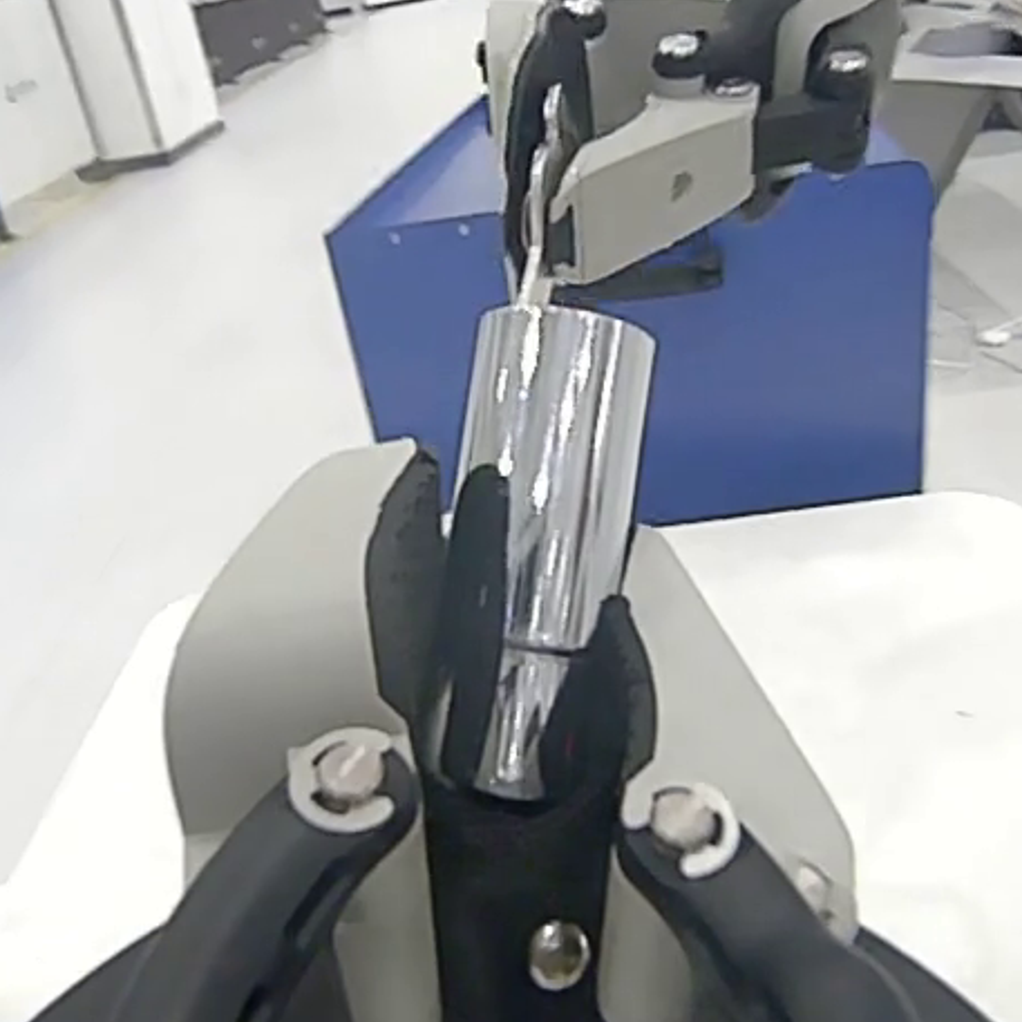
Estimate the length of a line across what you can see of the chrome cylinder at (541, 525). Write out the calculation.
Actual span ~ 5.5 cm
Endpoints: (507, 795), (569, 307)
Span in pixels = sqrt((569 - 507)**2 + (795 - 307)**2) = 492 px
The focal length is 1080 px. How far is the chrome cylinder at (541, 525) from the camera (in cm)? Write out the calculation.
Depth = focal length * actual span / span in pixels = 1080 * 5.5 / 492 = 12.1 cm
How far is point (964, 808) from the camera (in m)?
0.488
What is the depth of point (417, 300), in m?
0.759
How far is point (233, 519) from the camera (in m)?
2.256
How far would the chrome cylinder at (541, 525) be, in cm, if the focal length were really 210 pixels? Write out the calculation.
Depth = focal length * actual span / span in pixels = 210 * 5.5 / 492 = 2.3 cm
